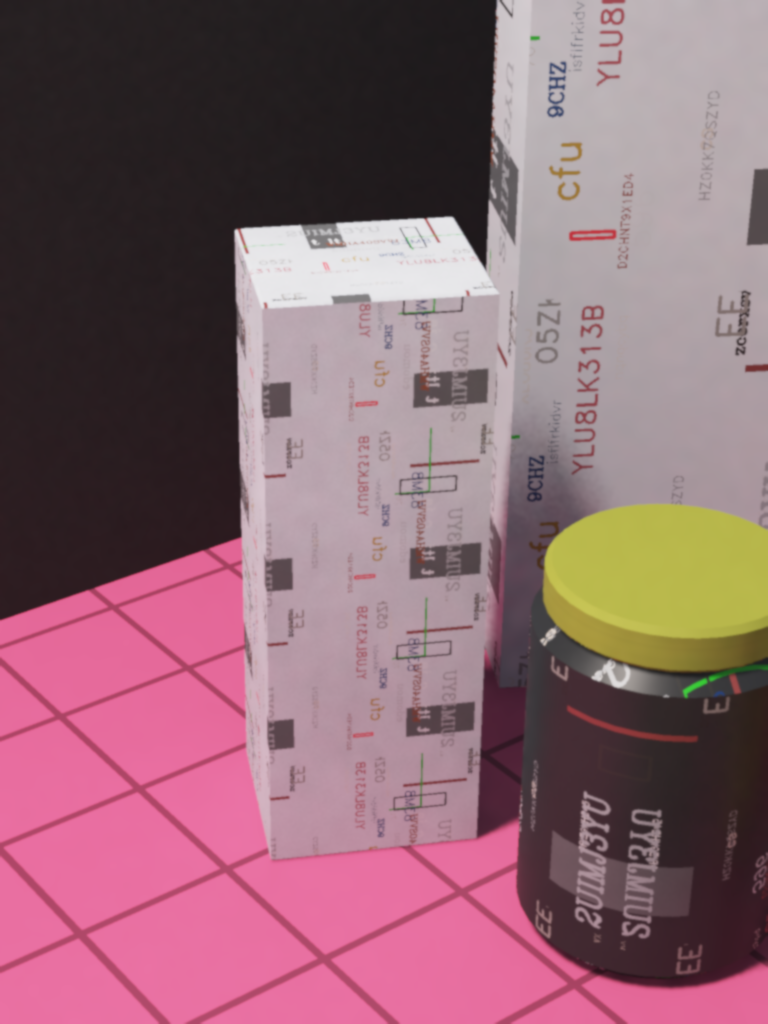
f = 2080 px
Which is further off, the jar near (x=648, y=742) or point (x=352, y=826)?
point (x=352, y=826)
Which is further off, point (x=239, y=663) or the box near (x=364, y=528)?
point (x=239, y=663)
Which is further off, point (x=500, y=83) or point (x=598, y=563)?
point (x=500, y=83)
